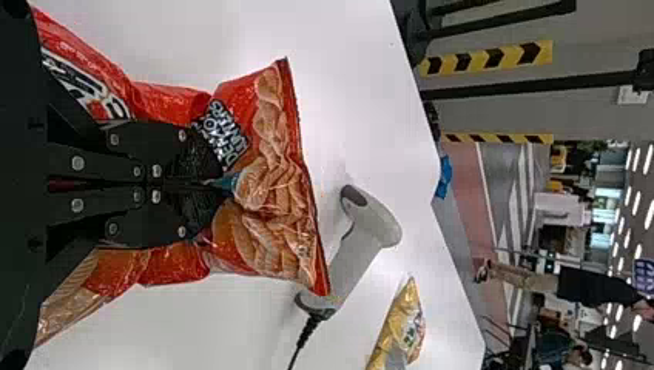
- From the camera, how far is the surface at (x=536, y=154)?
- about 814.6 centimeters
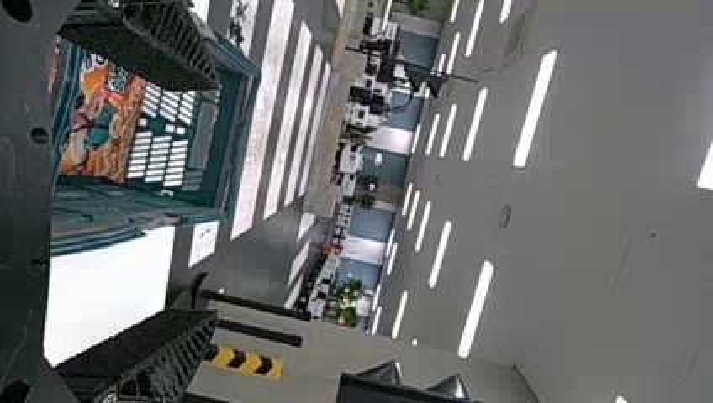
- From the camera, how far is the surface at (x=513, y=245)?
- about 379.4 centimeters
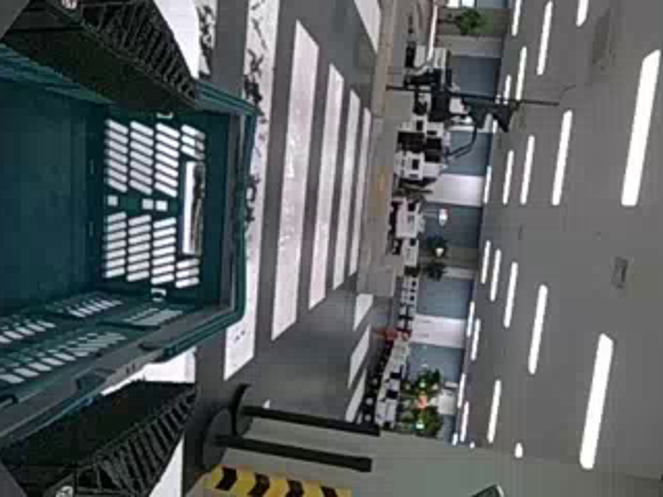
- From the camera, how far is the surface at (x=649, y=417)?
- about 292.6 centimeters
